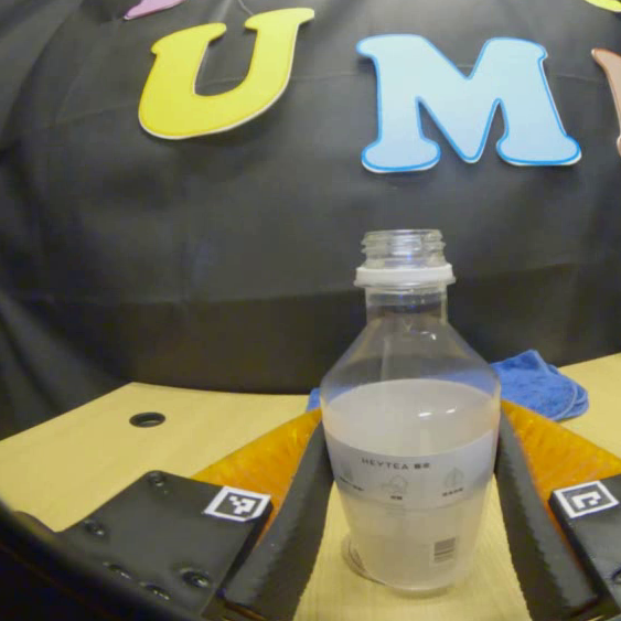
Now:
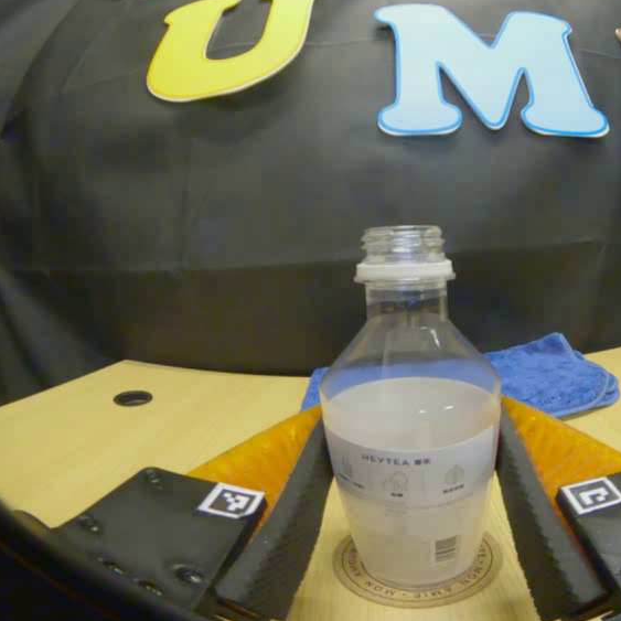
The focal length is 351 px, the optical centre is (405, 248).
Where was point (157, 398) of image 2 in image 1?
[169, 419]
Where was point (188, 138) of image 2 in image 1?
[182, 175]
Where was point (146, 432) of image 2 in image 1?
[160, 452]
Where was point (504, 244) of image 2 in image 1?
[481, 270]
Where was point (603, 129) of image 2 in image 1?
[576, 156]
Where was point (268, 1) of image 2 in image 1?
[253, 33]
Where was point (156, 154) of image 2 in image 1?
[153, 190]
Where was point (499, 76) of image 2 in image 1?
[475, 109]
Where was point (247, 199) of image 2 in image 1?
[243, 234]
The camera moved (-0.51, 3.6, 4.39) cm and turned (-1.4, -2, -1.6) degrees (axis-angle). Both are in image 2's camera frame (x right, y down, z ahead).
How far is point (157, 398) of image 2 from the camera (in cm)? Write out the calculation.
Match in image 1: (169, 419)
Lens distortion: too large to triangulate
Depth: about 34.4 cm
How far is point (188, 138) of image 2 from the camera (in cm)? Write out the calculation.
Match in image 1: (182, 175)
Lens distortion: too large to triangulate
Depth: about 44.2 cm
